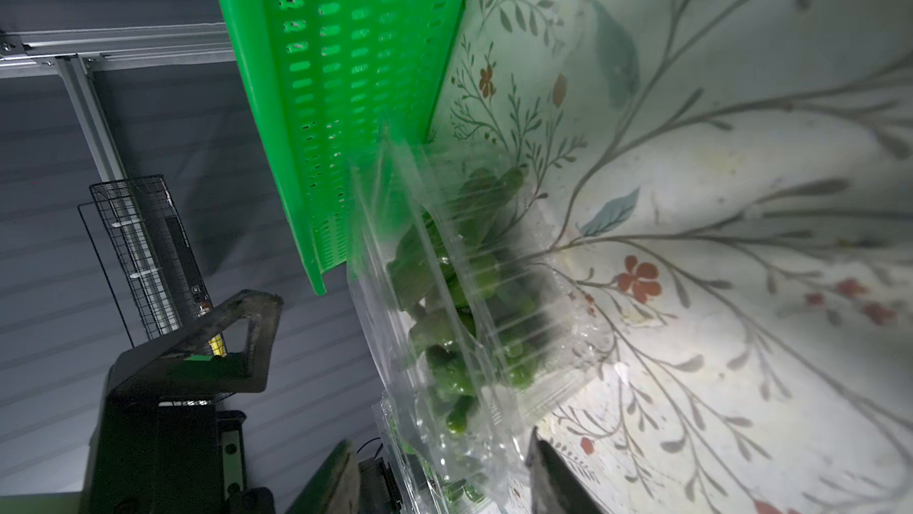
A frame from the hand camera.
Input: The distance from the gripper fingertips to the green basket at [342, 38] is what, in millimetres? No need to be exact. Leave out the unit.
Output: 147
